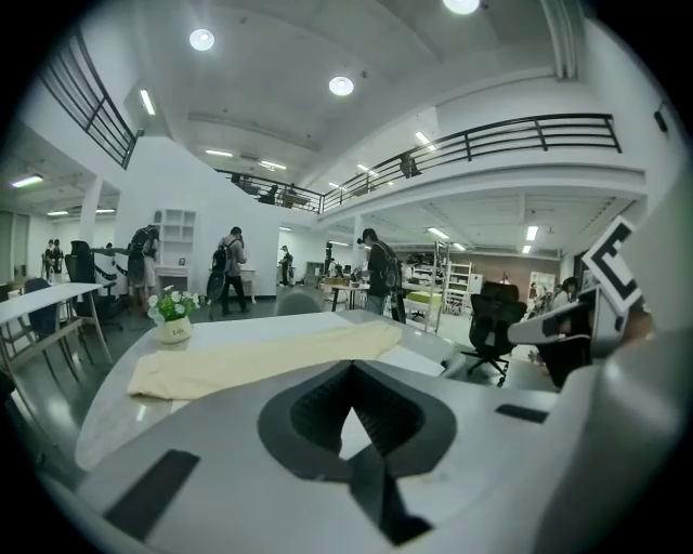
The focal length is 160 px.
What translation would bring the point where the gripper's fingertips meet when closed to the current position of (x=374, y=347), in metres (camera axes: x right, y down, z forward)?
(0.085, 0.204, 0.461)

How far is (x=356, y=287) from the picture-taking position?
2.119 metres

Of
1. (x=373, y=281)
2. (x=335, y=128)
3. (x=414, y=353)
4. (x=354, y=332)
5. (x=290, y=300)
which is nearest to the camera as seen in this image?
(x=414, y=353)

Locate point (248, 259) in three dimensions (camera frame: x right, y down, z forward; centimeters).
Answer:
(-237.5, -44.8, 350.9)

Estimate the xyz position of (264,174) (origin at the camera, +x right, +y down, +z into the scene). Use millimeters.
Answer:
(-4337, -5351, 7076)

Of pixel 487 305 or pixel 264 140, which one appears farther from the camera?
pixel 264 140

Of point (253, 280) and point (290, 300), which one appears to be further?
point (253, 280)

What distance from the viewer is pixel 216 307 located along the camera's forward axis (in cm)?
267.9

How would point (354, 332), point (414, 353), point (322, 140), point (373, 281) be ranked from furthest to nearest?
point (322, 140)
point (373, 281)
point (354, 332)
point (414, 353)

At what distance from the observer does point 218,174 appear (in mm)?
2739

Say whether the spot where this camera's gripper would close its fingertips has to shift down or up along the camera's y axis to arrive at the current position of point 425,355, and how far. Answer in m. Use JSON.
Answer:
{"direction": "down", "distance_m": 0.238}

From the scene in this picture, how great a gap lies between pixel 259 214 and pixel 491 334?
186.48 inches

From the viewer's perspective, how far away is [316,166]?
6.506 m

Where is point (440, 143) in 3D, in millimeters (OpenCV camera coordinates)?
(1917, -2836, 2582)

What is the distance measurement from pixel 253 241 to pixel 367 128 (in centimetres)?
464.6

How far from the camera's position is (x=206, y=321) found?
203.6cm

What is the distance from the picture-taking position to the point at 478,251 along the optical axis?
19.265 ft

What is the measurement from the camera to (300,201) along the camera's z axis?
5.623 m

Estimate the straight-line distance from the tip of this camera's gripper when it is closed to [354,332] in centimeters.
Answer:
60.7

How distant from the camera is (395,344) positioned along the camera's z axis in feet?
2.072

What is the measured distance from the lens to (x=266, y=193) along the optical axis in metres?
5.131

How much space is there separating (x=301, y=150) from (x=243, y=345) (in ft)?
27.265

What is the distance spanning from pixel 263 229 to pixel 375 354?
4.080 m

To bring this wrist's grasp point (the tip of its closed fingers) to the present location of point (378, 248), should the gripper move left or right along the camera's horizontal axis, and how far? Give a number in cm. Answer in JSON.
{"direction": "right", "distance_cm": 33.6}

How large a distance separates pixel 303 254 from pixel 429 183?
531.6 cm

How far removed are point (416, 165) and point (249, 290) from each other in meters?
4.722

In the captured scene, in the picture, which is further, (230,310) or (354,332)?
(230,310)
